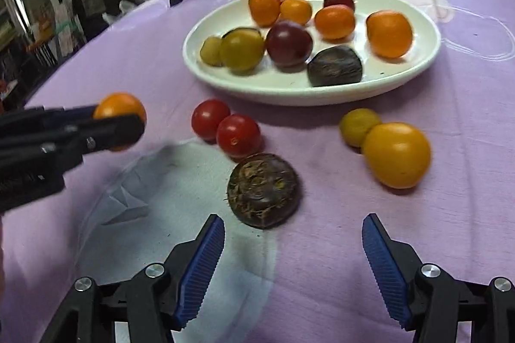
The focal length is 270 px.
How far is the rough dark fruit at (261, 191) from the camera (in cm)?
14.6
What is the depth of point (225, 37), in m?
0.237
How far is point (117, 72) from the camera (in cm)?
29.3
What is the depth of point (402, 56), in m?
0.223
